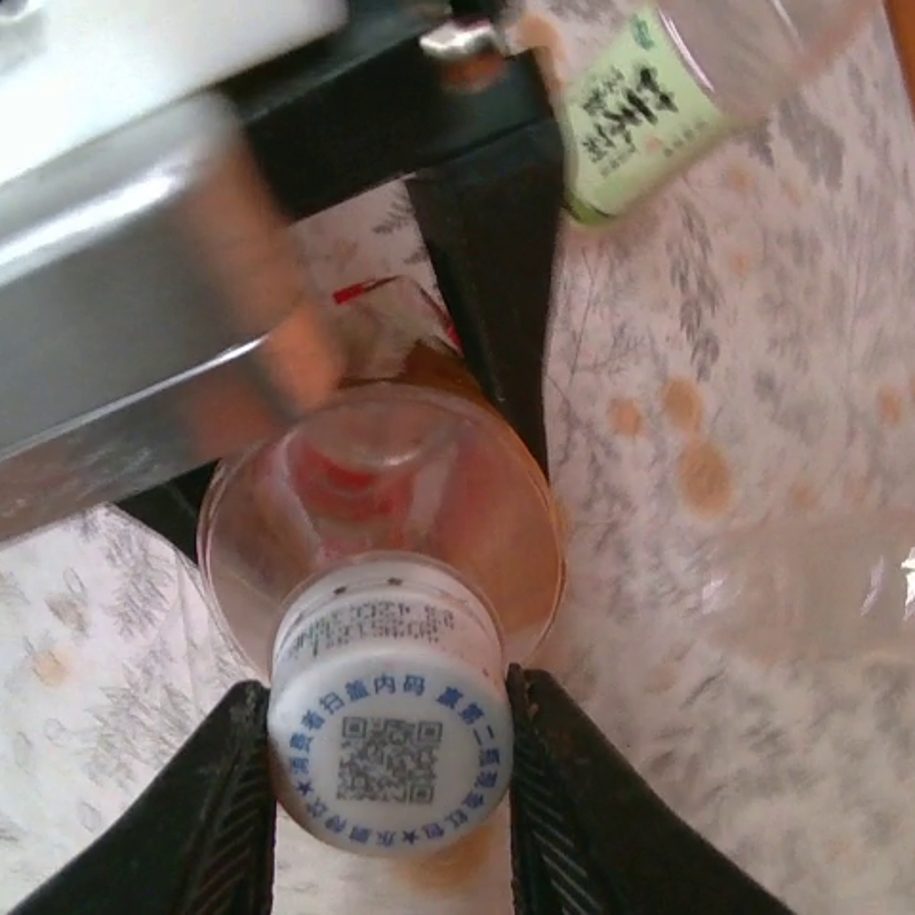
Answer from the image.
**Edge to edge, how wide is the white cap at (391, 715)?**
It measures about 0.026 m.

